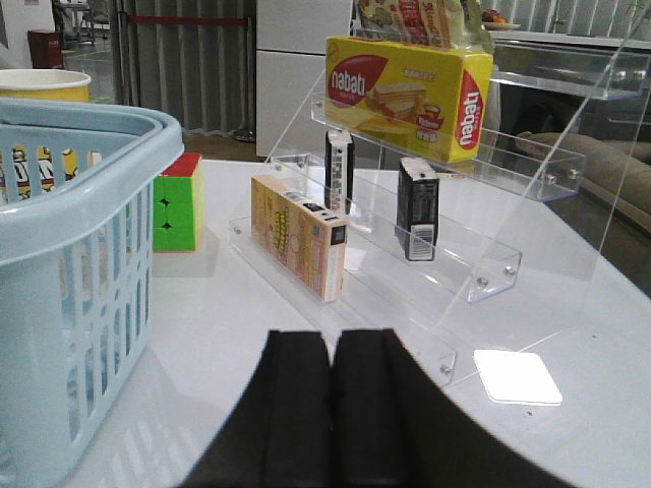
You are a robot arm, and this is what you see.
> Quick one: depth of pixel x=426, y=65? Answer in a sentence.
Seen from the camera, pixel x=426, y=65 lies at a depth of 43.3 cm.
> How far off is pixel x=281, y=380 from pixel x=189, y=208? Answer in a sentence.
The segment joining pixel x=189, y=208 and pixel x=281, y=380 has a length of 47.9 cm.
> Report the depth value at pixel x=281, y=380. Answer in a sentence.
Pixel x=281, y=380 is at a depth of 9.3 cm.
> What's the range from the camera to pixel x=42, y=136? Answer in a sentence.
Pixel x=42, y=136 is at a depth of 37.4 cm.
